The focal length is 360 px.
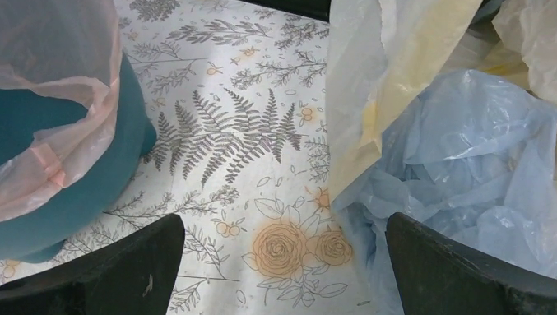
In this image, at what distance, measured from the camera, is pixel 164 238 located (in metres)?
0.126

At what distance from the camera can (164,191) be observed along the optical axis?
0.297 m

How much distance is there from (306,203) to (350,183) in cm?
7.7

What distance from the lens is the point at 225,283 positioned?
256 mm

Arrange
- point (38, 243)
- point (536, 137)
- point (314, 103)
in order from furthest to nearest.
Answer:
1. point (314, 103)
2. point (38, 243)
3. point (536, 137)

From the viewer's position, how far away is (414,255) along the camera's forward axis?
0.115 m

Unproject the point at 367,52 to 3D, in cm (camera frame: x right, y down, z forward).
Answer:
(5.8, -6.9, 23.5)

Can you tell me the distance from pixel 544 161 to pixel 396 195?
75mm

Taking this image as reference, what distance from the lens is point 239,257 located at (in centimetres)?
26.4

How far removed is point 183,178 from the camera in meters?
0.301

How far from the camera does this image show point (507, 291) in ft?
0.217

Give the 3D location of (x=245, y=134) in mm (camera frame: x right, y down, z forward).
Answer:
(-29, -20, 315)

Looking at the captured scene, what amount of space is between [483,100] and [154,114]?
0.269 metres

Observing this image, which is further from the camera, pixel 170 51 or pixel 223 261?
pixel 170 51

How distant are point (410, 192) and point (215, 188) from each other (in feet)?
0.531

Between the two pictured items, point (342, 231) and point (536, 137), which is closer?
point (536, 137)

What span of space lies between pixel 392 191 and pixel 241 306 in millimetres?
136

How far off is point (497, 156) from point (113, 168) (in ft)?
0.791

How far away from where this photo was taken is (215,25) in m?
0.384

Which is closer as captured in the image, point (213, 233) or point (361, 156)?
point (361, 156)

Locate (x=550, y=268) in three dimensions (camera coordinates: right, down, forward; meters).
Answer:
(0.120, 0.049, 0.150)

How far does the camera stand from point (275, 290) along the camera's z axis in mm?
249

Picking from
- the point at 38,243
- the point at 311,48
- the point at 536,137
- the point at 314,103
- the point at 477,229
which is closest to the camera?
the point at 477,229
